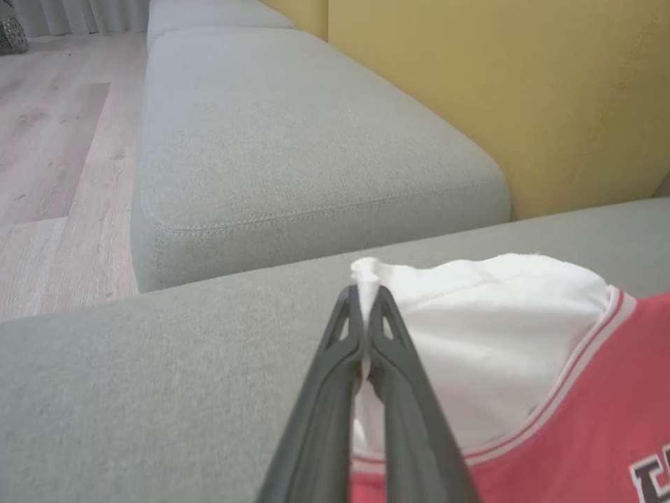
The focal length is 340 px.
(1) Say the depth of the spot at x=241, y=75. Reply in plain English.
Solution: I'd say 71.4 centimeters.
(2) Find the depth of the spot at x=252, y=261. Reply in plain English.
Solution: It's roughly 41.3 centimeters from the lens.
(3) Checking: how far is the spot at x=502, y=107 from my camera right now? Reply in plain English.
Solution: Roughly 58.0 centimeters from the viewpoint.
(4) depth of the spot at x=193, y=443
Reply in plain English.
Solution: The spot at x=193, y=443 sits about 18.0 centimeters away.
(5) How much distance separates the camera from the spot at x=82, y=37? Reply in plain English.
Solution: Looks like 259.2 centimeters.
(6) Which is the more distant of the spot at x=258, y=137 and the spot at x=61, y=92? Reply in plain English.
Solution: Farther: the spot at x=61, y=92
